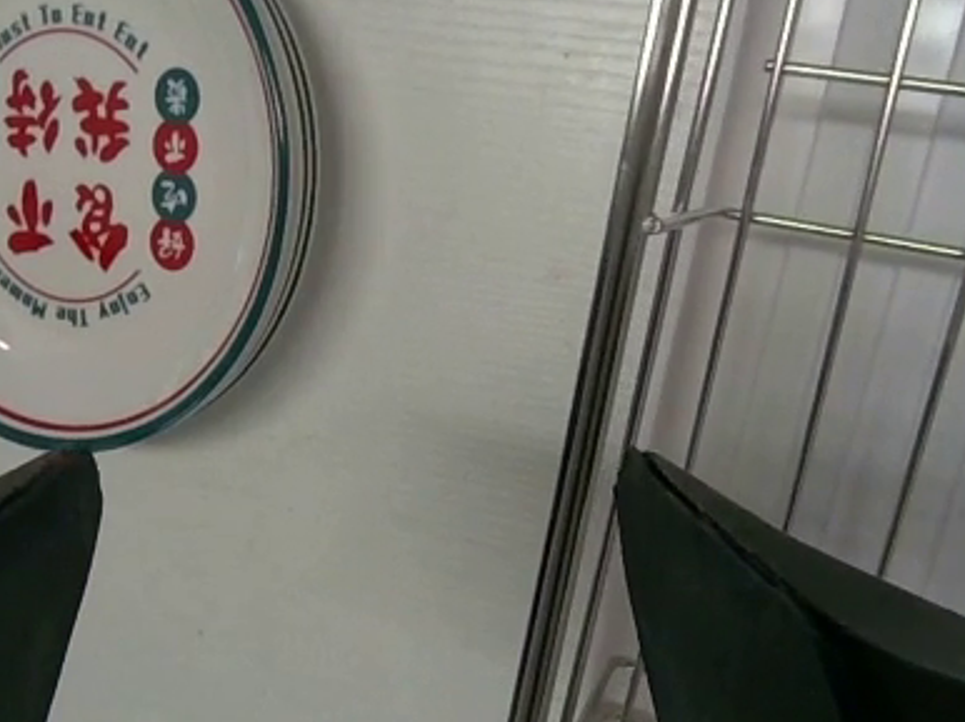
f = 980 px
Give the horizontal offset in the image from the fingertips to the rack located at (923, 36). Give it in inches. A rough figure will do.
Right 6 in.

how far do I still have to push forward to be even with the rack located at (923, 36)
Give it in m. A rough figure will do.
0.14 m.

